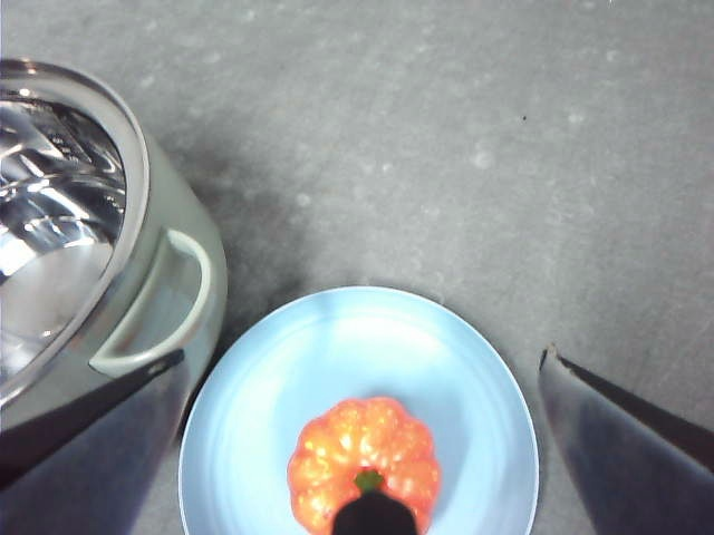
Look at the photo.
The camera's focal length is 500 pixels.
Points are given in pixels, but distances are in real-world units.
Q: how far apart pixel (343, 135) and pixel (69, 251)
A: ~22.7cm
Q: Work out which of pixel (237, 509) and pixel (408, 287) is closer to the camera.
A: pixel (237, 509)
Q: Find the distance between pixel (237, 509) and pixel (408, 287).
A: ~17.6cm
